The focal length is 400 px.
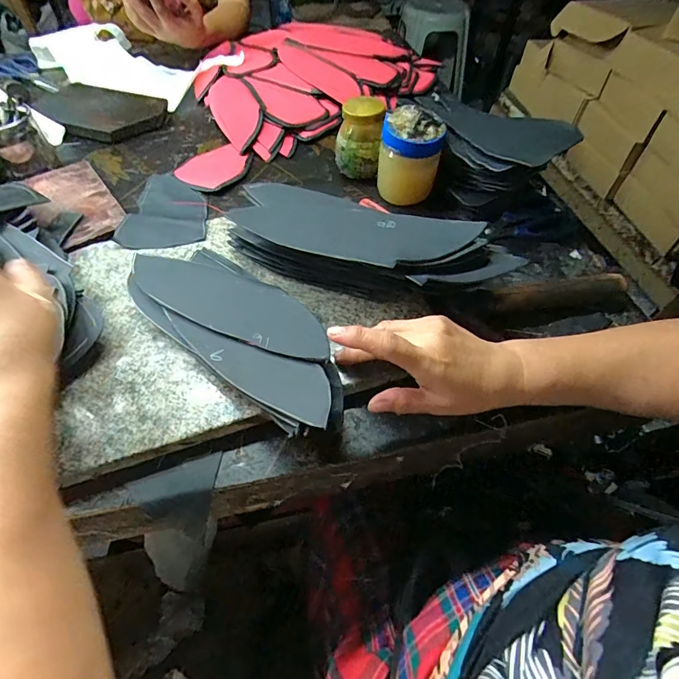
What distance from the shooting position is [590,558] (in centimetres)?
32.0

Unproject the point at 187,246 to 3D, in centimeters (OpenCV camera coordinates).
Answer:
(-17.2, -10.6, 45.6)

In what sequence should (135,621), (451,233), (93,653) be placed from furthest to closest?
(135,621)
(451,233)
(93,653)

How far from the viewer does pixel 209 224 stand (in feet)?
1.575

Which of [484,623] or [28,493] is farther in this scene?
[484,623]

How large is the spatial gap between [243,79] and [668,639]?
0.842 meters

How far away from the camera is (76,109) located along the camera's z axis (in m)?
0.651

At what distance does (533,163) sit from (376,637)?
0.497m

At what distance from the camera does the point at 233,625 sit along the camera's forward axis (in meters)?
0.871

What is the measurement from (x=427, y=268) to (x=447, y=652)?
30.1 centimetres

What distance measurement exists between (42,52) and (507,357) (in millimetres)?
1006

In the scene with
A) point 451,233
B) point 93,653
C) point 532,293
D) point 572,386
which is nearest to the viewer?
point 93,653

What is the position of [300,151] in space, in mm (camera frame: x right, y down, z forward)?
(-61, -291, 617)

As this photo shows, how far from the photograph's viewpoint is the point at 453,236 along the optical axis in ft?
1.150

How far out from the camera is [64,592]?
0.209 metres

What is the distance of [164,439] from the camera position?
32.1 centimetres

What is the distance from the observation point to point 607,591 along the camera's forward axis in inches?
9.69

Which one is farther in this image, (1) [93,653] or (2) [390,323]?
(2) [390,323]

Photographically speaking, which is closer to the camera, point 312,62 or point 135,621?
point 312,62

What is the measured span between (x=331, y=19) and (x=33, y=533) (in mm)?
2067

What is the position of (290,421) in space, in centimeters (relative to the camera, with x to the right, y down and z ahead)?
(-3.7, 6.0, 30.2)

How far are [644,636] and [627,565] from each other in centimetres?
4.3

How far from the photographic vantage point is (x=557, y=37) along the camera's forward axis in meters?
0.976
